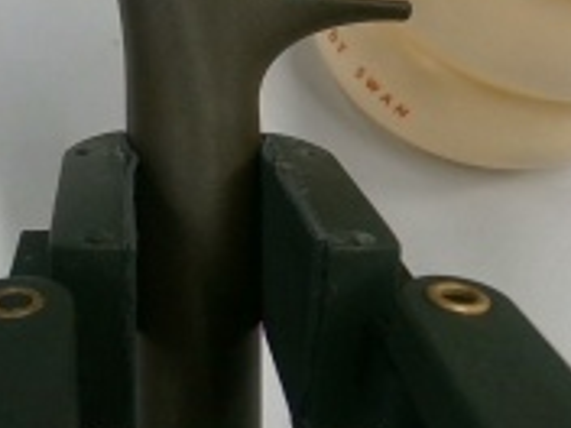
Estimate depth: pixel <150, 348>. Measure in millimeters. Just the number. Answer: 92
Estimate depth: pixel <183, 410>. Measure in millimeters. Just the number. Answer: 92
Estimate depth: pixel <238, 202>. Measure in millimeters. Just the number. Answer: 92
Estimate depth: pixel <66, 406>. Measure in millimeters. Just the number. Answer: 55
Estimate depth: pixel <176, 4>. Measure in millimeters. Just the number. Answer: 87
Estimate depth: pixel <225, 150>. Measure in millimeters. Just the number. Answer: 91
